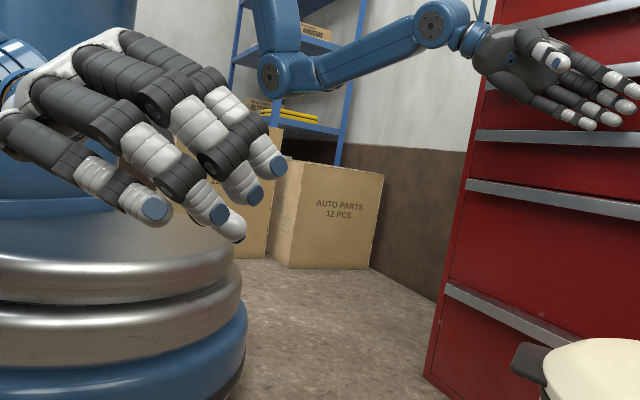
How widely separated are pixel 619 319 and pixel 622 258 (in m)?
0.10

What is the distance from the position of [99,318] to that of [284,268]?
123.2 cm

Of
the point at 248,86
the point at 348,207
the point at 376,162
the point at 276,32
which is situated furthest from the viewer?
the point at 248,86

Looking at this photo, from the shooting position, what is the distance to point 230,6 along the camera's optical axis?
3179 mm

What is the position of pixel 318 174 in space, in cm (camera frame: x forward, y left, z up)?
(176.6, 0.6, 10.9)

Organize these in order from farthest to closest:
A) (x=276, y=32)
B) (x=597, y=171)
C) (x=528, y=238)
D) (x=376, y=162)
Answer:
(x=376, y=162), (x=276, y=32), (x=528, y=238), (x=597, y=171)

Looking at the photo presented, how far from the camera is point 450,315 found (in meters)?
0.96

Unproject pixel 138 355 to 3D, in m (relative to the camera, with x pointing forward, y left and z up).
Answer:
(0.587, 0.257, -0.220)

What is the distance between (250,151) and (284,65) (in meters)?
0.79

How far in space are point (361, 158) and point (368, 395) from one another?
1.46 metres

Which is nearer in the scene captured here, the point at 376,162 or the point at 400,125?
the point at 400,125

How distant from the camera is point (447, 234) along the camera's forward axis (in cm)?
160.9

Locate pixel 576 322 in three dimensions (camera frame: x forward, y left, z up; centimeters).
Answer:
(70.9, -43.9, -21.0)

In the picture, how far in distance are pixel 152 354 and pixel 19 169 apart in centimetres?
39.4

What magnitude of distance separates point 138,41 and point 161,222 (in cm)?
12.4

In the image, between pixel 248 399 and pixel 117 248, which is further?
pixel 248 399

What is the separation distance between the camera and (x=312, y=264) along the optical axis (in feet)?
5.99

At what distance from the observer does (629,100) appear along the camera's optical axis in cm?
63.4

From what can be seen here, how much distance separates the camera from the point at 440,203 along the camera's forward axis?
1.66 m

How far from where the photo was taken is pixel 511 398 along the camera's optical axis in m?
0.80

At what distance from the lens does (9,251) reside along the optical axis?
0.55m

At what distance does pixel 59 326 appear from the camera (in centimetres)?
53.2

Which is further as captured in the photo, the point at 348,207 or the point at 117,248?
the point at 348,207
